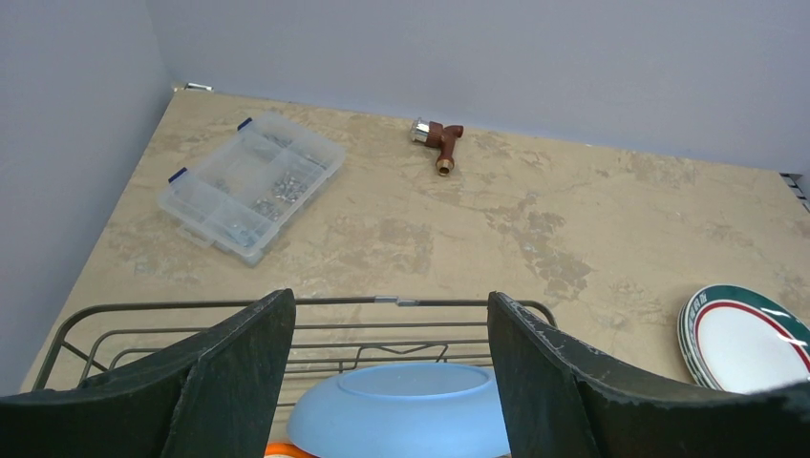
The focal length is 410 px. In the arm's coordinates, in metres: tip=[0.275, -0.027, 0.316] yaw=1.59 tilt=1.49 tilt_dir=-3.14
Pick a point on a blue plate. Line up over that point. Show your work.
Blue plate: pixel (411, 411)
Spot straight below the gripper: (359, 406)
Gap right in the picture: about 0.031 m
Gap up in the picture: about -0.005 m
Picture right, in the arm's axes = (cos(yaw), sin(yaw)) = (cos(1.59), sin(1.59)) = (-0.019, 1.000)
Picture up, in the arm's axes = (-sin(yaw), cos(yaw)) = (-1.000, -0.019)
Move = gap right * picture right + gap up * picture up = 0.031 * (-0.019, 1.000) + (-0.005) * (-1.000, -0.019) = (0.004, 0.031) m
New position = tip + move = (0.275, -0.027) + (0.004, 0.031) = (0.279, 0.004) m
Distance to move = sqrt(0.004^2 + 0.031^2) = 0.031 m
Lined up before moving (within 0.02 m)? 0.031 >= 0.02, so no
